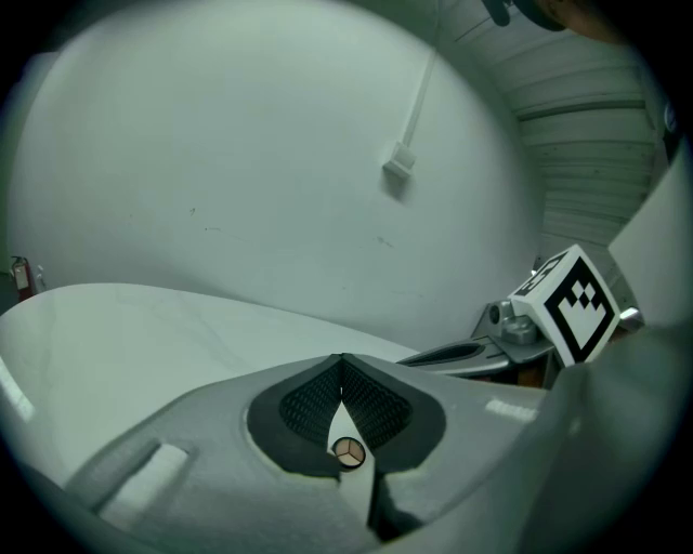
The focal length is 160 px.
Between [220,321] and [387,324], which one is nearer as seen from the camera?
[220,321]

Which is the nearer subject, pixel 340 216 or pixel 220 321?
pixel 220 321

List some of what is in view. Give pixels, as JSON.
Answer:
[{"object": "little round disc", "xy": [347, 452]}]

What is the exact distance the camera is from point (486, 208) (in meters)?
0.674

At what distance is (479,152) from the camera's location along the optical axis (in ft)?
1.866

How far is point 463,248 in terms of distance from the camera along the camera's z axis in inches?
26.79

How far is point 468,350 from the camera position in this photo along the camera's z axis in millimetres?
131

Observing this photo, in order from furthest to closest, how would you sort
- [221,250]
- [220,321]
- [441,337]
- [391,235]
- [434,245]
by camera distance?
[441,337] → [434,245] → [391,235] → [221,250] → [220,321]

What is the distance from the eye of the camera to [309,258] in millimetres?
481

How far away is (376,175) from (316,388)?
557 millimetres

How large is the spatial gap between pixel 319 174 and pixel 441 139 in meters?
0.539

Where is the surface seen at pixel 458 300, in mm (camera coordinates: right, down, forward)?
(604, 135, 771)

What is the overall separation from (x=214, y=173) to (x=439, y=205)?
769 millimetres

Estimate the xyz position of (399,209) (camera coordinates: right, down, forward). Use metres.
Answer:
(0.182, -0.227, 0.525)

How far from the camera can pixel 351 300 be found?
22.12 inches

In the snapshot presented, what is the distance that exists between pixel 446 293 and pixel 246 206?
0.878 metres

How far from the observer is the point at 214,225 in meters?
0.374

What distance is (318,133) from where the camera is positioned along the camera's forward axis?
385 millimetres
